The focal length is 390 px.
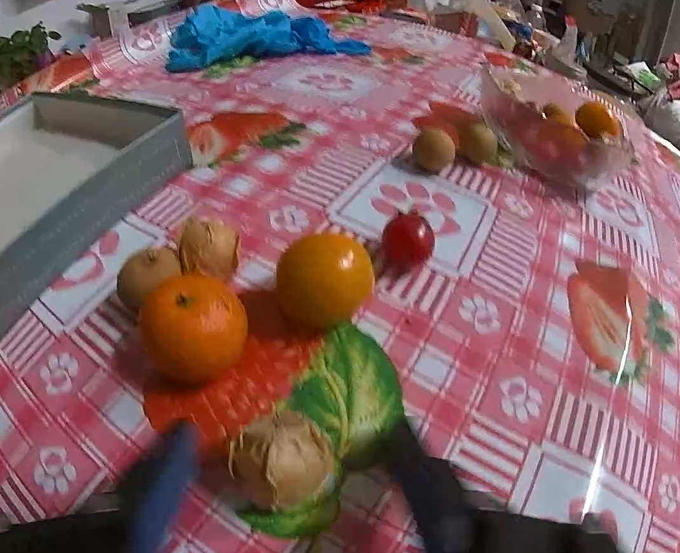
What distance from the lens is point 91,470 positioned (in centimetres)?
10.1

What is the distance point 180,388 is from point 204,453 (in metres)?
0.03

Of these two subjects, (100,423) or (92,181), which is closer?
(100,423)

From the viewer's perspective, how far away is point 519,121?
0.746 ft

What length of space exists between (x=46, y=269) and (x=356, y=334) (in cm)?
14.6

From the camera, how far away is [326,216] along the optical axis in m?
0.19

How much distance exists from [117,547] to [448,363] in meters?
0.12

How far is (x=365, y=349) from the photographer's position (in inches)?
5.68

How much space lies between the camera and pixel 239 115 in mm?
261

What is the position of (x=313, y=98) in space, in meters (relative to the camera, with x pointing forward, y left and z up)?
(0.285, 0.017, 0.140)

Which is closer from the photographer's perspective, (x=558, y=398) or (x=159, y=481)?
(x=159, y=481)

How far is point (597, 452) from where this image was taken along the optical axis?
121 mm

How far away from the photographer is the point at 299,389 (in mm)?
131

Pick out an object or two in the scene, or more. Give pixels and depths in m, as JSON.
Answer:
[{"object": "tomato", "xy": [407, 237], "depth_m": 0.161}, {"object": "papery husked fruit", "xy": [285, 459], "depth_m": 0.091}]

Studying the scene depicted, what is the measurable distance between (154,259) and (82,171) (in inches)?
5.39

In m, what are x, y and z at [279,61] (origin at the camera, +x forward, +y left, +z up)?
(0.345, 0.053, 0.215)

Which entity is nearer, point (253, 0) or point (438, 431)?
point (438, 431)

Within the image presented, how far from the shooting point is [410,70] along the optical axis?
355 millimetres
